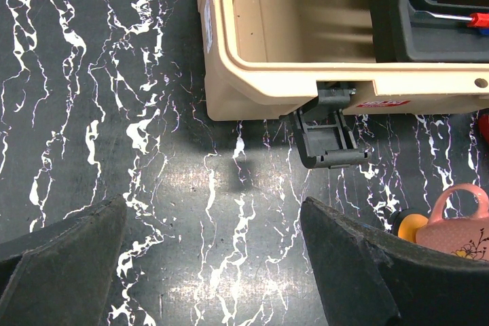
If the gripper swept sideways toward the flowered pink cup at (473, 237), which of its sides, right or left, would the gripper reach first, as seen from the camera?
left
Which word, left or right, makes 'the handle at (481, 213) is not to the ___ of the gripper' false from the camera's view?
right
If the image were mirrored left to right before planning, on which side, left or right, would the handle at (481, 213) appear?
left
